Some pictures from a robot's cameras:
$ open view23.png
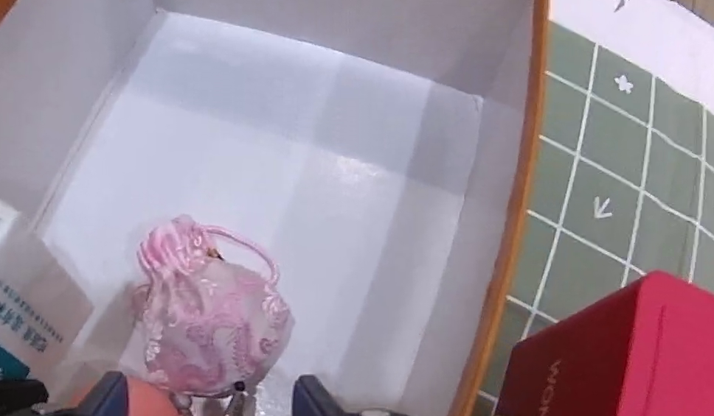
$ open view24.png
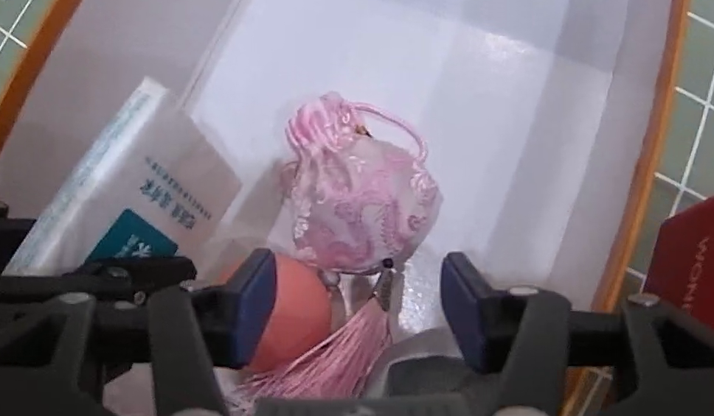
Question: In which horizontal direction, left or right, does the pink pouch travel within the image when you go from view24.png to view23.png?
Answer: left

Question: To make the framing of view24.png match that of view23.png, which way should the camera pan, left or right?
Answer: right

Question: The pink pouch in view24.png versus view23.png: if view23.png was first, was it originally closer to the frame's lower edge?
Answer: yes

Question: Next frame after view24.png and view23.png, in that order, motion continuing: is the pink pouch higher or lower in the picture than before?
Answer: lower

